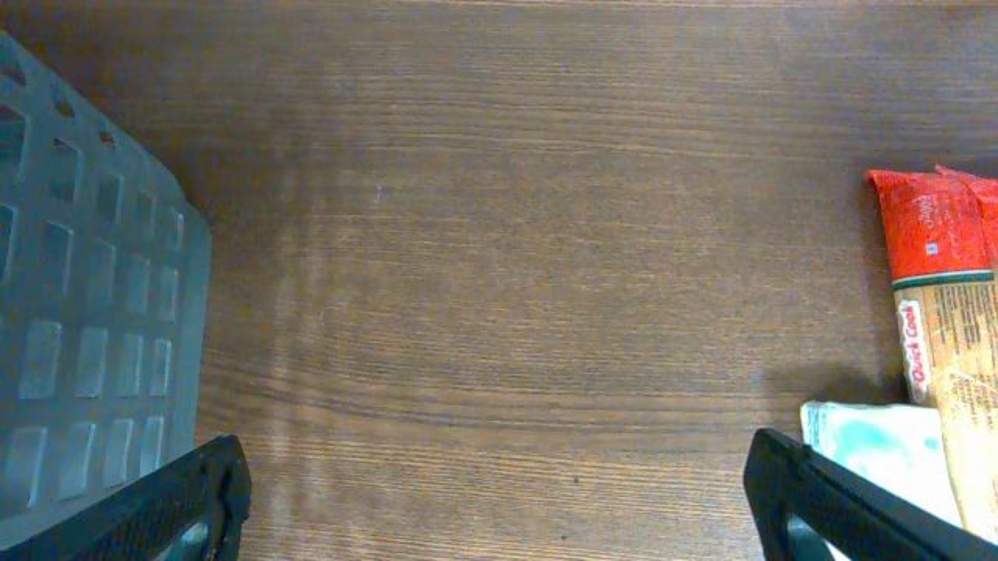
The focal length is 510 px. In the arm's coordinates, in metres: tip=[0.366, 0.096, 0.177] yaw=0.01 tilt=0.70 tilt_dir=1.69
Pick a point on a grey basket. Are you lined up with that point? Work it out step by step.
Grey basket: pixel (105, 239)
Spot straight below the gripper: (530, 424)
Offset right in the picture ≈ -0.179 m
Offset up in the picture ≈ 0.078 m
Picture right, in the arm's axes = (cos(yaw), sin(yaw)) = (cos(0.01), sin(0.01)) = (1.000, 0.010)
Picture up, in the arm's axes = (-sin(yaw), cos(yaw)) = (-0.010, 1.000)
Move = offset right * picture right + offset up * picture up = -0.179 * (1.000, 0.010) + 0.078 * (-0.010, 1.000) = (-0.180, 0.076) m
Goal = tip + move = (0.366, 0.096) + (-0.180, 0.076) = (0.186, 0.172) m
Length of the move = sqrt((-0.180)^2 + 0.076^2) = 0.195 m
Lined up (within 0.02 m)? 0.195 >= 0.02, so no
